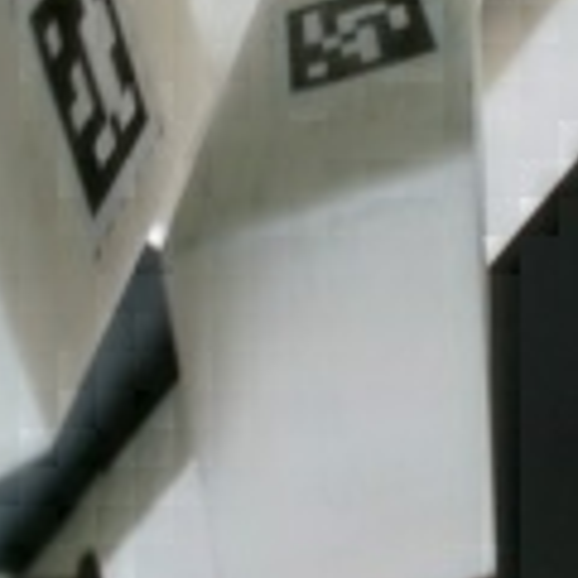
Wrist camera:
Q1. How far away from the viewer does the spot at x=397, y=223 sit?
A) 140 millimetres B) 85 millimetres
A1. B

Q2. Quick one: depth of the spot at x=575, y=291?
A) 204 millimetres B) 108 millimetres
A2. A

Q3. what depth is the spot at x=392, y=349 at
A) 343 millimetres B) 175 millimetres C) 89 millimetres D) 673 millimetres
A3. C

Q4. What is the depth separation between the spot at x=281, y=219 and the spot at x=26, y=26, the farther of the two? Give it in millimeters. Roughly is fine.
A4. 30 millimetres

